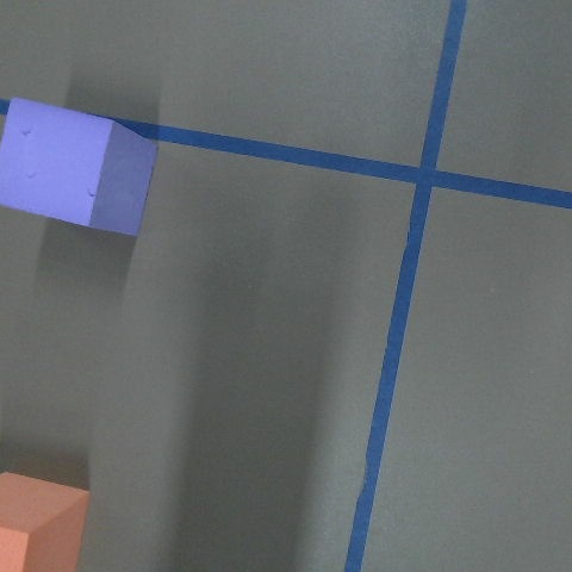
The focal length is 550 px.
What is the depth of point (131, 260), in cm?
36.0
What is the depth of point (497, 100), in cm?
34.5
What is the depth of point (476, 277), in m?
0.346
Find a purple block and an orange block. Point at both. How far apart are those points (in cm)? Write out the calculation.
Purple block: at (72, 180), depth ≈ 30.1 cm
Orange block: at (14, 524), depth ≈ 30.6 cm
Gap in the image plane ≈ 19.5 cm
Depth gap = 30.6 - 30.1 = 0.5 cm
Total distance = √(gap in the image plane² + depth gap²) = √(19.5² + 0.5²) = 19.5 cm
